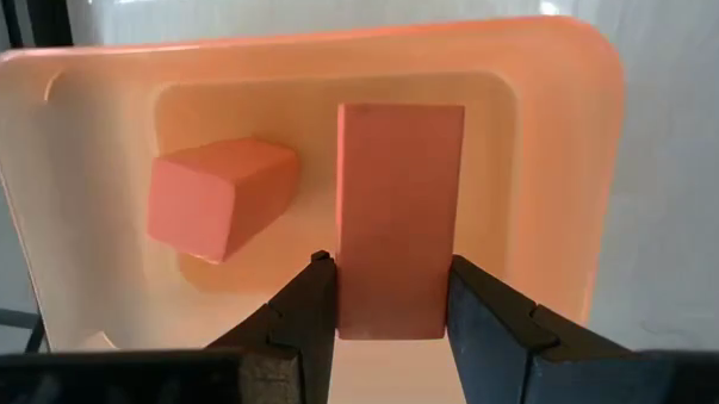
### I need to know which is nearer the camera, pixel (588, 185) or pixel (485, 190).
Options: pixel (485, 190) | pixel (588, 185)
pixel (588, 185)

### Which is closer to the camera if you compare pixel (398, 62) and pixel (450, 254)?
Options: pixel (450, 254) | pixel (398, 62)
pixel (450, 254)

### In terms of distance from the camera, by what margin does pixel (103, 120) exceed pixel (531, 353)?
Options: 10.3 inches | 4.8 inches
4.8 inches

